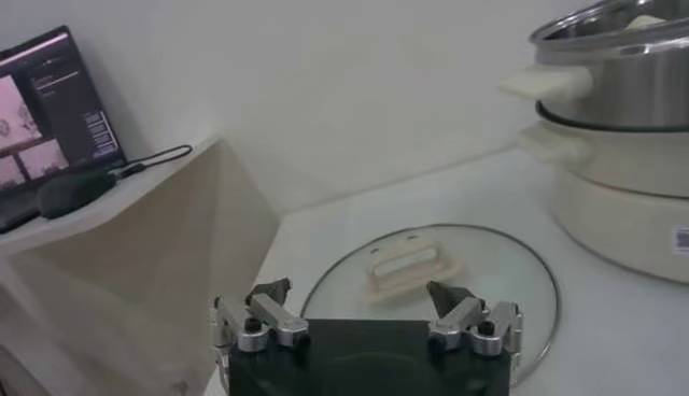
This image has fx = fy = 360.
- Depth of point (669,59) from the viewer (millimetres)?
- 229 millimetres
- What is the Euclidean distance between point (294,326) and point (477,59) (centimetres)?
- 59.3 centimetres
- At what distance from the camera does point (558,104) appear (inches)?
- 12.9 inches
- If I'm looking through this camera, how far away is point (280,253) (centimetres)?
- 59.1 centimetres
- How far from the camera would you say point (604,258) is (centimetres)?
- 35.8 centimetres
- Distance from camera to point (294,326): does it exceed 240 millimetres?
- No
